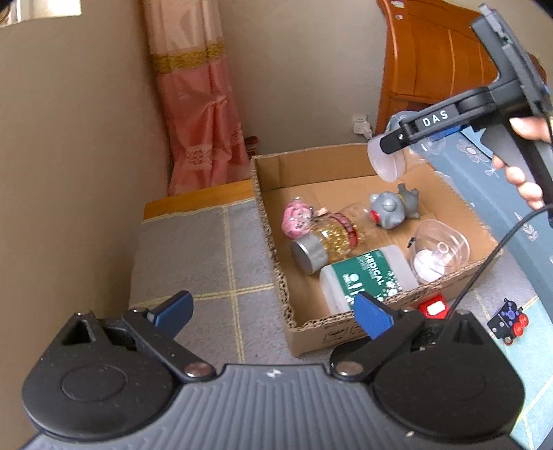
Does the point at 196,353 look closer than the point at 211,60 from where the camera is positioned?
Yes

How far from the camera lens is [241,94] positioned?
98.0 centimetres

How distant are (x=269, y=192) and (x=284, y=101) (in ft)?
2.775

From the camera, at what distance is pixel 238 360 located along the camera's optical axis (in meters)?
0.230

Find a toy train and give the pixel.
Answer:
[509, 317]

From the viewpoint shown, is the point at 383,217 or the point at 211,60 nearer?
the point at 383,217

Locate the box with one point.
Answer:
[270,222]

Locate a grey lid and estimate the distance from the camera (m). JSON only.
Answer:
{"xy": [310, 253], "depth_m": 0.245}

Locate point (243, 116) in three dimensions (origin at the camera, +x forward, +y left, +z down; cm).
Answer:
(105.4, 13.7, -51.4)

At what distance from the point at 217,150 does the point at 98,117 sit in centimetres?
48.3

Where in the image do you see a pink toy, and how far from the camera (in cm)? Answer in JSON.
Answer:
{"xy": [297, 218], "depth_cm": 29.8}

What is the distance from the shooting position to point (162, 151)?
2.370 feet

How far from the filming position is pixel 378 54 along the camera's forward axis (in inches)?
36.22

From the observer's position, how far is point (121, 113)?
0.424 metres

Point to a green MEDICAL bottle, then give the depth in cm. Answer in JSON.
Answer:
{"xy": [366, 277], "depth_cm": 22.3}

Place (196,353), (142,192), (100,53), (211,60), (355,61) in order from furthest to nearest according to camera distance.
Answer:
(355,61) > (211,60) > (142,192) > (100,53) > (196,353)

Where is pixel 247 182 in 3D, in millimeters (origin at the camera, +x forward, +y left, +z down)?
(418, 44, -82)

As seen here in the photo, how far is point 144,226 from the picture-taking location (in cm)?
35.5

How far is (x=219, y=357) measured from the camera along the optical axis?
0.231 metres

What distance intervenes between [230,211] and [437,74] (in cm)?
115.4

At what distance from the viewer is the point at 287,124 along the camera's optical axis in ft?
3.700

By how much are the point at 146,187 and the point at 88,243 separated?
0.985 ft

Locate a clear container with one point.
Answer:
[438,249]
